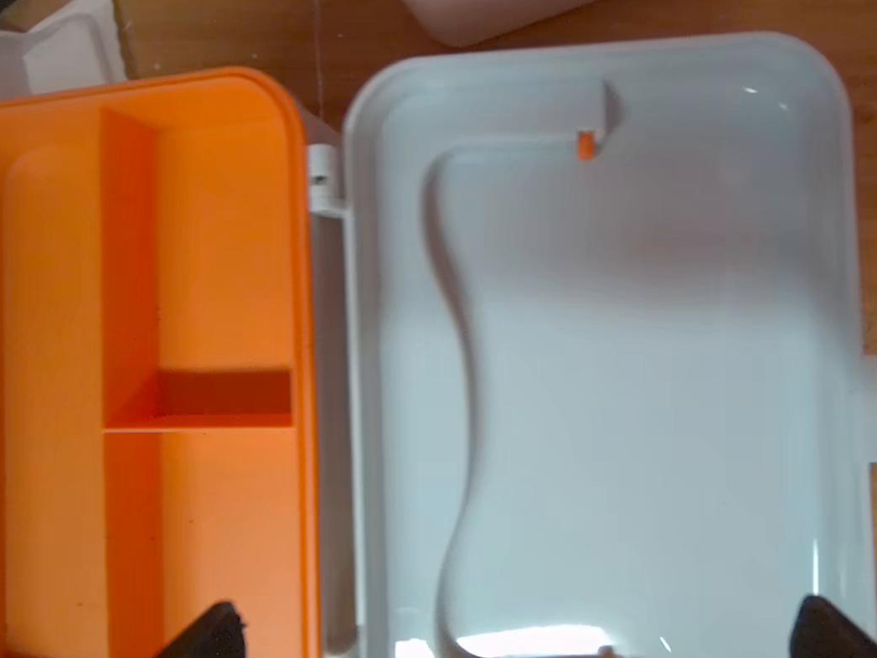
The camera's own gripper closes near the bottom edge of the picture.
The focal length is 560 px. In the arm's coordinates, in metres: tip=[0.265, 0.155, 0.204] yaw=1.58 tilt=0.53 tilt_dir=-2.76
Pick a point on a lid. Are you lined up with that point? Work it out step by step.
Lid: at (618, 413)
Where the gripper would land: (586, 477)
Gap right in the picture: about 0.011 m
Gap up in the picture: about 0.021 m
Picture right, in the arm's axes = (cos(yaw), sin(yaw)) = (cos(1.58), sin(1.58)) = (-0.009, 1.000)
Picture up, in the arm's axes = (-sin(yaw), cos(yaw)) = (-1.000, -0.009)
Move = gap right * picture right + gap up * picture up = 0.011 * (-0.009, 1.000) + 0.021 * (-1.000, -0.009) = (-0.021, 0.011) m
Target = tip + move = (0.265, 0.155) + (-0.021, 0.011) = (0.244, 0.166) m
Distance to move = sqrt((-0.021)^2 + 0.011^2) = 0.024 m
Lined up (within 0.02 m)? 0.024 >= 0.02, so no
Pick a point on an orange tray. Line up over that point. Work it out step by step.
Orange tray: at (116, 490)
Where the gripper would land: (586, 477)
Gap right in the picture: about -0.160 m
Gap up in the picture: about -0.007 m
Picture right, in the arm's axes = (cos(yaw), sin(yaw)) = (cos(1.58), sin(1.58)) = (-0.009, 1.000)
Picture up, in the arm's axes = (-sin(yaw), cos(yaw)) = (-1.000, -0.009)
Move = gap right * picture right + gap up * picture up = -0.160 * (-0.009, 1.000) + (-0.007) * (-1.000, -0.009) = (0.008, -0.160) m
Target = tip + move = (0.265, 0.155) + (0.008, -0.160) = (0.273, -0.005) m
Distance to move = sqrt(0.008^2 + (-0.160)^2) = 0.160 m
Lined up to begin with (within 0.02 m)? 0.160 >= 0.02, so no
